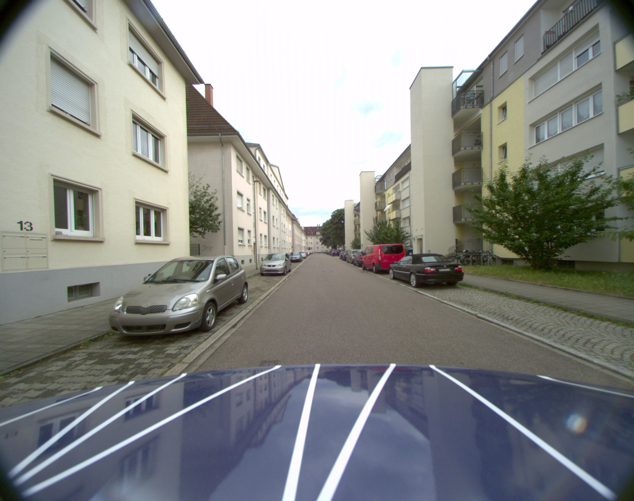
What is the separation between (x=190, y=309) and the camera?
4056 mm

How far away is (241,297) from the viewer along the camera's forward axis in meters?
7.72

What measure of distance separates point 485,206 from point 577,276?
179 inches

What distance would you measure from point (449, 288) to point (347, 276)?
577 cm

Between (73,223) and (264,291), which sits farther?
(264,291)

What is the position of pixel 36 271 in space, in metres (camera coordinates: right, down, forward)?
(-6.36, 0.41, 5.01)

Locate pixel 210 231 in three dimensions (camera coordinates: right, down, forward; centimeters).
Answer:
(-753, -153, 1557)

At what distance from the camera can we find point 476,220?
11186 mm

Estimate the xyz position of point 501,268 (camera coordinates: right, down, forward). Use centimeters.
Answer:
(1024, 88, 1242)

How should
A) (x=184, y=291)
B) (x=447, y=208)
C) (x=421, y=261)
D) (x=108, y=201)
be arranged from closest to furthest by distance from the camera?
(x=184, y=291) → (x=108, y=201) → (x=421, y=261) → (x=447, y=208)

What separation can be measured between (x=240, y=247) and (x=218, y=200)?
13.5 ft

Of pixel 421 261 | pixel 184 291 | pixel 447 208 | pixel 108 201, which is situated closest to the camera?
pixel 184 291

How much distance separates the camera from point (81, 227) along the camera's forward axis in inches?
252

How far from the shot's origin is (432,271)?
8.43 metres

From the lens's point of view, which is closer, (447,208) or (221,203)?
(221,203)

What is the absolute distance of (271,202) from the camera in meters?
30.3

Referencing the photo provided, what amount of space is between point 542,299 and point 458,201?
16177 mm

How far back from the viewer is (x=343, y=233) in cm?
7785

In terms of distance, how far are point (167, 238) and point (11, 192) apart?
4.85 metres

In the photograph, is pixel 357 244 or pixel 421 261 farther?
pixel 357 244

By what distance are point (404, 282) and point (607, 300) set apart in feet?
20.3

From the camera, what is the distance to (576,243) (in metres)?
9.51

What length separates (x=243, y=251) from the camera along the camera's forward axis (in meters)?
19.8
